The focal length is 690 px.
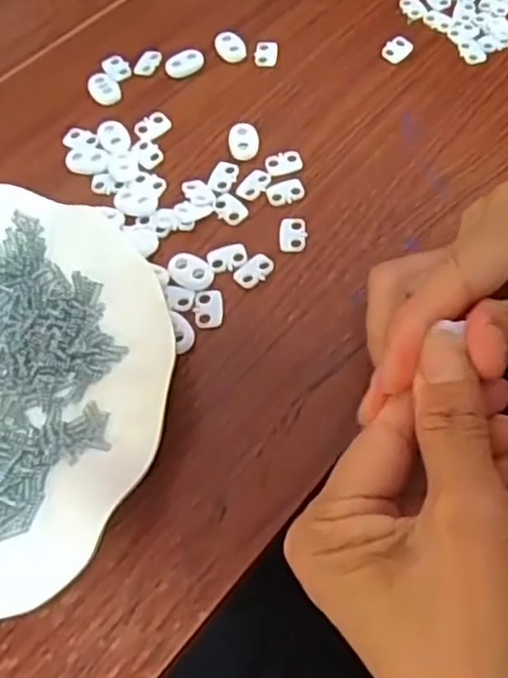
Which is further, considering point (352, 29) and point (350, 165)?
point (352, 29)

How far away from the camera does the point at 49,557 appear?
0.869 feet

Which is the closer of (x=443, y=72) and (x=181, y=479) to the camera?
(x=181, y=479)

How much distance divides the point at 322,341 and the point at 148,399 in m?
0.078

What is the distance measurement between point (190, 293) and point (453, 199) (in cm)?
13.8

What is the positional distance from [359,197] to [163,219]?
0.098 m

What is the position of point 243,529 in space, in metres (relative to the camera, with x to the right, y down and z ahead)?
(-0.002, 0.071, 0.279)

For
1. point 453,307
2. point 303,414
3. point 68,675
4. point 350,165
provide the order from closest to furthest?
point 453,307 → point 68,675 → point 303,414 → point 350,165

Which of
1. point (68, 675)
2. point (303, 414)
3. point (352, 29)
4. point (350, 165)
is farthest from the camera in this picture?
point (352, 29)

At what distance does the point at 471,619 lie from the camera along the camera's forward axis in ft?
0.551

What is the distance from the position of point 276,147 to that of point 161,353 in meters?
0.134

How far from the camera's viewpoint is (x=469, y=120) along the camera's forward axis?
0.351 metres

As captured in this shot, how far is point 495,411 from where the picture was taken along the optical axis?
8.66 inches

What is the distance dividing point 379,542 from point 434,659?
0.034 m

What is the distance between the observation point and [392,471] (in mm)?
214

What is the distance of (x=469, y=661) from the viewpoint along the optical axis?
166mm

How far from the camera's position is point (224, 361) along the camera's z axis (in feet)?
1.013

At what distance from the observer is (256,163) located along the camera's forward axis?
13.91 inches

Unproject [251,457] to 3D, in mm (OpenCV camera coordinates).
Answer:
(0, 46, 291)

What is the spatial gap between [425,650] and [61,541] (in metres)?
0.145

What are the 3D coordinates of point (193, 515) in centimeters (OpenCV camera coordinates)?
(-2.2, 6.6, 28.3)

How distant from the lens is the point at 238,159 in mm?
354

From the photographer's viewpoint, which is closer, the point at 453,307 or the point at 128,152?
the point at 453,307
